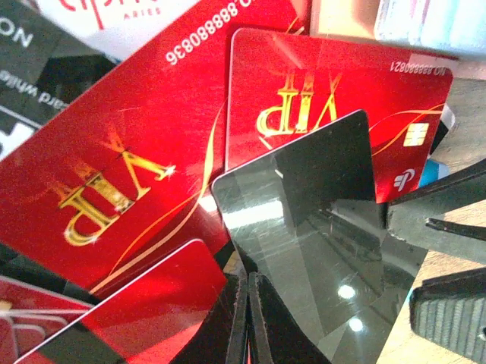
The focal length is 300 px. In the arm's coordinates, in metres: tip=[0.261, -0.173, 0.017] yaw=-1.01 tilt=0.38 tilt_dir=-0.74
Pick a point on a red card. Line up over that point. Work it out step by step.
Red card: at (294, 83)
Going straight down, the gripper lands at: (247, 291)
Error right in the image ≈ 0.014 m
Error up in the image ≈ 0.063 m
Image right, in the arm's axes = (cos(yaw), sin(yaw)) = (cos(-1.01), sin(-1.01)) = (0.532, -0.847)
Image up, in the arm's axes = (-sin(yaw), cos(yaw)) = (0.847, 0.532)
Move = error right × image right + error up × image up = 0.014 × (0.532, -0.847) + 0.063 × (0.847, 0.532) = (0.061, 0.022) m
Goal = tip + move = (0.261, -0.173) + (0.061, 0.022) = (0.322, -0.151) m
Distance to move = √(0.061² + 0.022²) = 0.065 m
Lined up before moving (within 0.02 m)? 0.065 ≥ 0.02, so no
